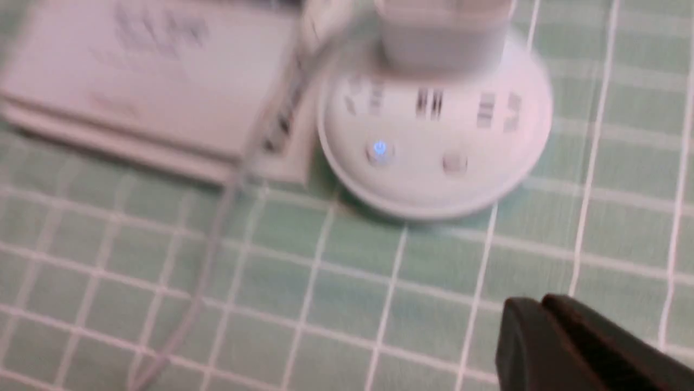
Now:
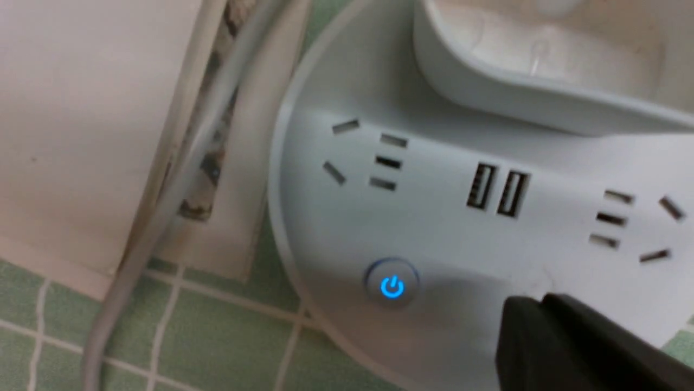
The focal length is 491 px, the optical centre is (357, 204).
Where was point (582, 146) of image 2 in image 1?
[465, 76]
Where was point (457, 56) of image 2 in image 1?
[383, 4]
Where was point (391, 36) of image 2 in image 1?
[371, 42]
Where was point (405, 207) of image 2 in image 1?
[385, 115]
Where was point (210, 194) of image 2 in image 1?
[286, 143]
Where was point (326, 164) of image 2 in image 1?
[345, 101]
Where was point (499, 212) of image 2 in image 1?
[431, 111]
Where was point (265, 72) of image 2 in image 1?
[314, 80]
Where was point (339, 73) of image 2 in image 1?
[349, 60]
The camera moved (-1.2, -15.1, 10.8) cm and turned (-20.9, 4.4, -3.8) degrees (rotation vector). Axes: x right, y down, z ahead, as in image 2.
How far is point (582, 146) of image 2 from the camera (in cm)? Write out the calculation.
Match in image 1: (465, 76)
Lens distortion: small
Corrected for the turn = (465, 76) rotated by (20.9, -4.4, 3.8) degrees = (458, -134)
Shift in y = -134 - 146 = -280 px
Pixels from centre = -134 - 204 = -338 px
Depth = (focal length * move down - pixels from centre * move ahead) / shift = (491 * (-15.1) - (-338) * 10.8) / (-280) = (-7414.1 - (-3650.4)) / (-280) = -3763.7 / (-280) = 13.4 cm
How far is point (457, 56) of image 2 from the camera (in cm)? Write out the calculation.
Match in image 1: (383, 4)
Lens distortion: small
Corrected for the turn = (383, 4) rotated by (20.9, -4.4, 3.8) degrees = (370, -252)
Shift in y = -252 - 56 = -308 px
Pixels from centre = -252 - 204 = -456 px
Depth = (focal length * move down - pixels from centre * move ahead) / shift = (491 * (-15.1) - (-456) * 10.8) / (-308) = (-7414.1 - (-4924.8)) / (-308) = -2489.3 / (-308) = 8.1 cm
